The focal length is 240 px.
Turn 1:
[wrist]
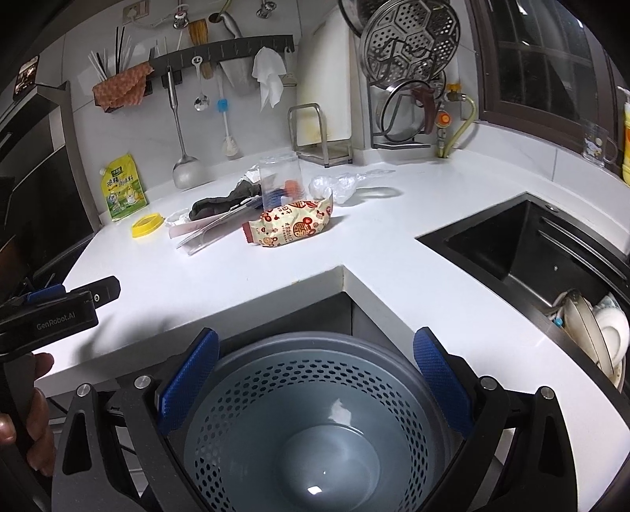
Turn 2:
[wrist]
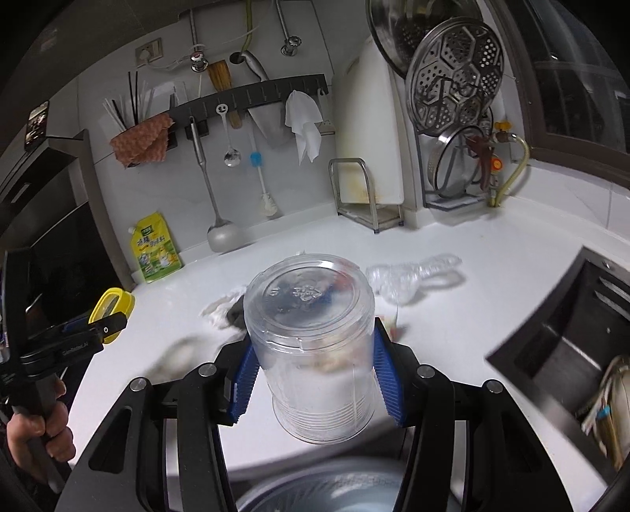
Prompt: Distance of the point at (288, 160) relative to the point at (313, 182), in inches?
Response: 4.0 inches

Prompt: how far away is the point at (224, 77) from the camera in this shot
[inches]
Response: 17.2 inches

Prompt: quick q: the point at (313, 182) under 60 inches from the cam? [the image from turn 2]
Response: yes

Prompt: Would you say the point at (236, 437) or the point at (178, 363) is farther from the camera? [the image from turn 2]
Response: the point at (178, 363)

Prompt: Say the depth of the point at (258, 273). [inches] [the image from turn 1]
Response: 9.5 inches

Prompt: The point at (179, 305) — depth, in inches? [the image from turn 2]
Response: 16.8 inches

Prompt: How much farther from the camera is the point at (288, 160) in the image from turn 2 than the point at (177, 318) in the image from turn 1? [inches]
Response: 16.6 inches

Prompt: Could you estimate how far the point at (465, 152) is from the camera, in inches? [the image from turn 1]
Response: 22.3 inches

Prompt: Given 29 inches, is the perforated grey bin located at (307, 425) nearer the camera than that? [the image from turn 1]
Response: yes

